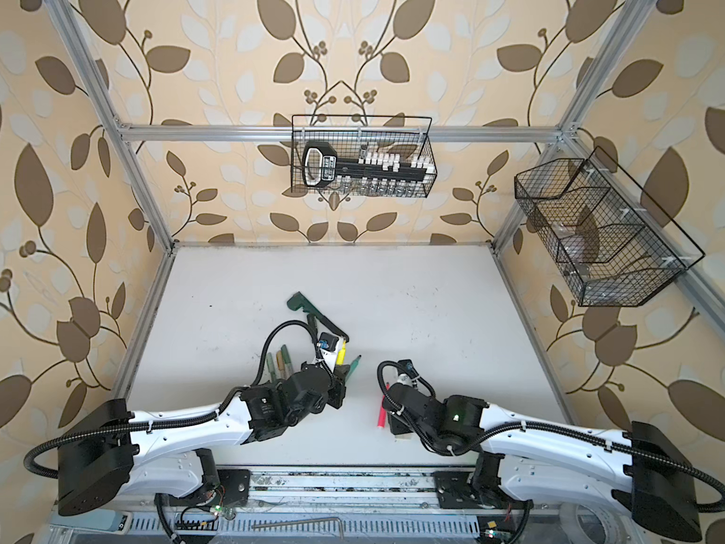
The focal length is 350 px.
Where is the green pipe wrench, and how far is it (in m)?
(298, 301), 1.055 m
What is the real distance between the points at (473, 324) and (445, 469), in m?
0.434
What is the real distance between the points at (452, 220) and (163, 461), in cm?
107.8
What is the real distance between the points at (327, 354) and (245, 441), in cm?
21.1
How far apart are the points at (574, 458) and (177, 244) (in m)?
1.225
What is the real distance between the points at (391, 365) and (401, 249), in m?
0.617
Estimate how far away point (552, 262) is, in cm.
76.7
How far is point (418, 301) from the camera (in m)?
1.079
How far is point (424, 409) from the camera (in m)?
0.609
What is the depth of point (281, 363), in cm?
93.7
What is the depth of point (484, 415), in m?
0.549
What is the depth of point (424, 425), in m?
0.597
